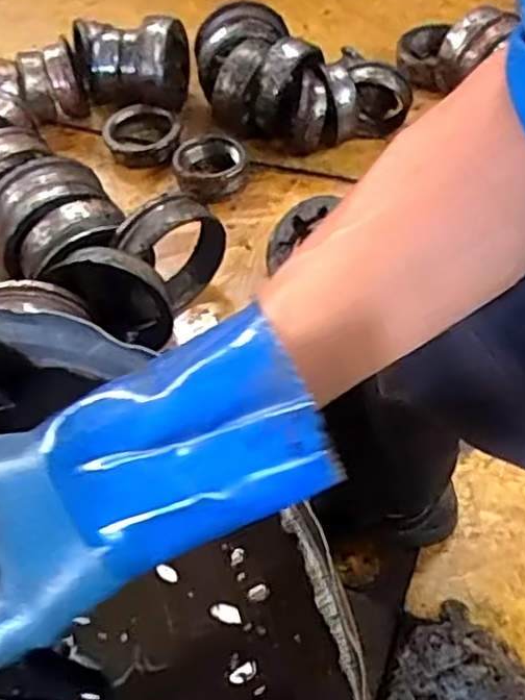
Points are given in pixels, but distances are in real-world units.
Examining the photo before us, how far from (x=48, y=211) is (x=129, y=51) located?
62.3 centimetres

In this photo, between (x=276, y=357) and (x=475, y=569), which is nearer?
(x=276, y=357)

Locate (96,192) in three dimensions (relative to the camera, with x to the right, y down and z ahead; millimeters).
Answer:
(-247, -235, 1079)

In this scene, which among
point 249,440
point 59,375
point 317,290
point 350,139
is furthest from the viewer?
point 350,139

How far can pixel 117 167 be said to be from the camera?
4.576 ft

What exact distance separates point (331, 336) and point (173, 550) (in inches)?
4.46

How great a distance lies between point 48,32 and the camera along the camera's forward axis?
196.4 cm

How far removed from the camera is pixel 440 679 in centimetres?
69.4

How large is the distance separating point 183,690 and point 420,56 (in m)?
1.434

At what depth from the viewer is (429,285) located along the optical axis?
1.091 ft

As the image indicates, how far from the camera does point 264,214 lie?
1.269m

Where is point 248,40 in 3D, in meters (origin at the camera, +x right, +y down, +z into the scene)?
(-0.026, -0.586, 1.356)

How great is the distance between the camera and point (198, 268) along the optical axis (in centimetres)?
113.7

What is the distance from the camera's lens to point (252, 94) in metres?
1.300

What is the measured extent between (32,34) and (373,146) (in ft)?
3.638

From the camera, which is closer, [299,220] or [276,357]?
[276,357]

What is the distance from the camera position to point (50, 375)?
0.577 meters

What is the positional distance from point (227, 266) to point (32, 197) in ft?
1.026

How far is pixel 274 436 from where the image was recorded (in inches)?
11.00

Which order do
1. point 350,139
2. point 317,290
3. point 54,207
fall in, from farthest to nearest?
point 350,139, point 54,207, point 317,290

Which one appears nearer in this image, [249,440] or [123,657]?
[249,440]

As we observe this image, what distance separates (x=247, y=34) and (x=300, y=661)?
4.014 feet

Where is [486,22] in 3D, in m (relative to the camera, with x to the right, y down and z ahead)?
(0.403, -0.587, 1.268)
